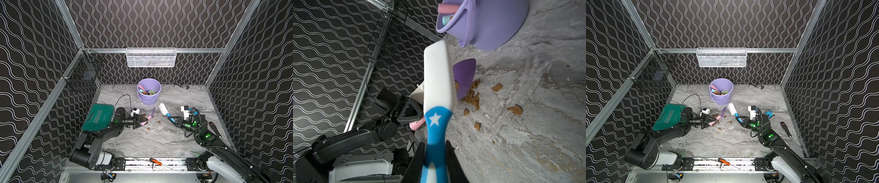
lens-to-lilac bucket at [491, 23] distance (centimetres) = 23.8
estimated 3D distance, the lilac bucket at [491, 23] to point [548, 54] (centimetres) = 12.8
the white brush at [436, 75] depth from viewpoint (centimetres) = 11.5
point [378, 84] depth (from camera) (centimetres) = 67.5
measured depth of point [548, 54] (centimetres) = 20.7
straight-line distance the white brush at [436, 75] to point [378, 84] (centimetres) = 67.5
point [543, 45] vs point [379, 64] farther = point [379, 64]
